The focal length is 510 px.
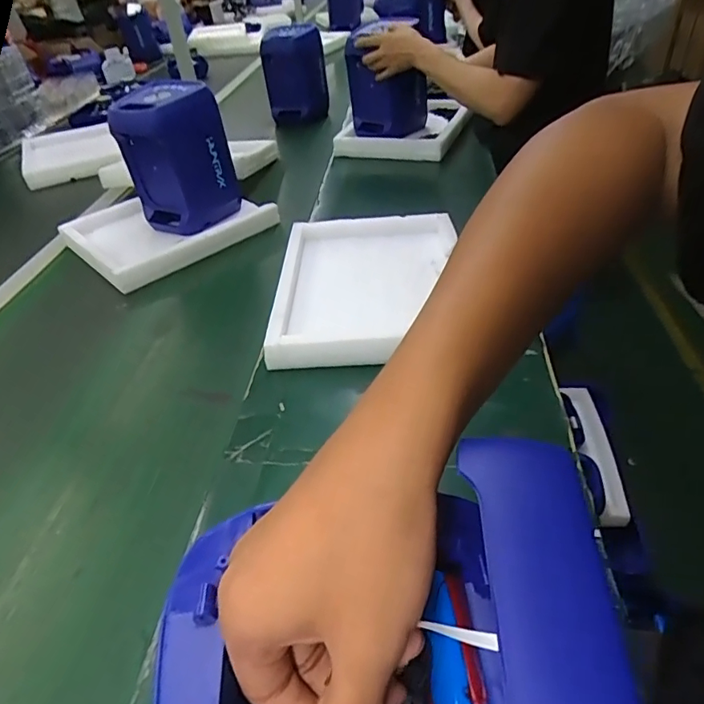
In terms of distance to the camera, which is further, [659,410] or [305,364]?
[659,410]

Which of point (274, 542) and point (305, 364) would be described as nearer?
point (274, 542)

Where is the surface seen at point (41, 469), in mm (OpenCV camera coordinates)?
(-390, 147, 642)

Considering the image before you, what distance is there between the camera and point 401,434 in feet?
0.647

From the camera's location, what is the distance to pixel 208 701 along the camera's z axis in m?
0.209

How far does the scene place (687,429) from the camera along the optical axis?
1.394 meters

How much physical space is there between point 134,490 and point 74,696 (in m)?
0.205

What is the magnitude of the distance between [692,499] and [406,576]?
147.5 cm

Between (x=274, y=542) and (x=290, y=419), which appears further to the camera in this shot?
(x=290, y=419)

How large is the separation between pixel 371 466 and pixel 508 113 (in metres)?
1.171

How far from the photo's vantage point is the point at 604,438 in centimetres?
116.6

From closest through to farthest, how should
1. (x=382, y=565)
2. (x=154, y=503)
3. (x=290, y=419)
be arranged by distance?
(x=382, y=565)
(x=154, y=503)
(x=290, y=419)

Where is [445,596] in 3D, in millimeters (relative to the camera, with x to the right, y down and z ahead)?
(48, 125, 262)

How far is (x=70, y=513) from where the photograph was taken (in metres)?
0.577

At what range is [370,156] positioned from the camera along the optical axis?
4.456ft

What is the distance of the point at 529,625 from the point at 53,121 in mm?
2403

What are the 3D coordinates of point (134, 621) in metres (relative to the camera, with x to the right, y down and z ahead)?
(-0.208, 0.258, 0.490)

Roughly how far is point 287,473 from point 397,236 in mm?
508

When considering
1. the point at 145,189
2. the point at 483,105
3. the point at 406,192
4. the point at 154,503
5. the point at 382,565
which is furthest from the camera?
the point at 406,192

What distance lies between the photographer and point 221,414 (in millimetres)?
661

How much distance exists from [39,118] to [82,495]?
6.242 ft

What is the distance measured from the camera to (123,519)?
0.566m

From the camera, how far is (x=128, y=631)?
483mm
